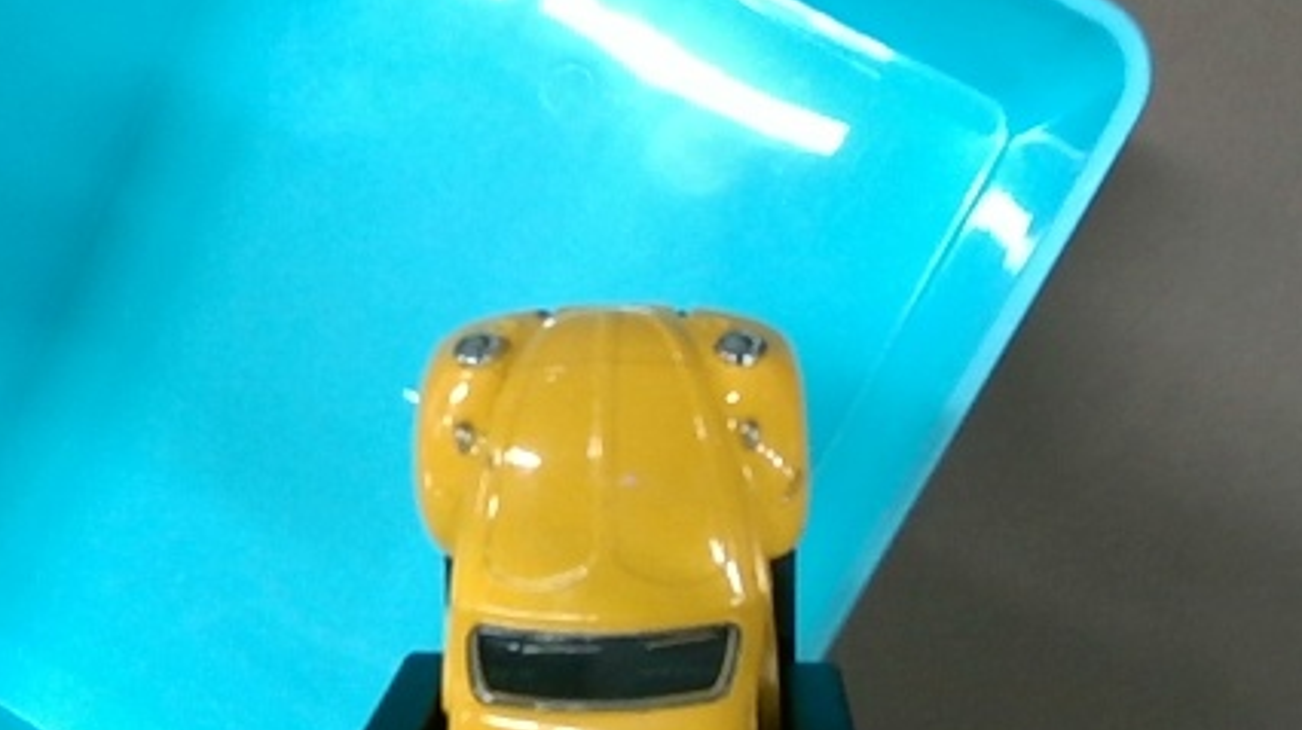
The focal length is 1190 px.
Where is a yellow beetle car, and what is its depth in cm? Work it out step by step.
Position in the image: (612, 456)
Opposite edges: (444, 673), (780, 673)
Apparent size = 780 - 444 = 336 px
Physical size ≈ 3.8 cm
Distance from the camera = focal length × physical size / apparent size = 1190 × 3.8 / 336 = 13.5 cm
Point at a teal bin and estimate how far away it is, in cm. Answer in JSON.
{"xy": [307, 13], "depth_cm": 33.1}
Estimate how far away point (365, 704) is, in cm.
34.8
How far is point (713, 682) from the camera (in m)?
0.131
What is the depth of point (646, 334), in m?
0.145
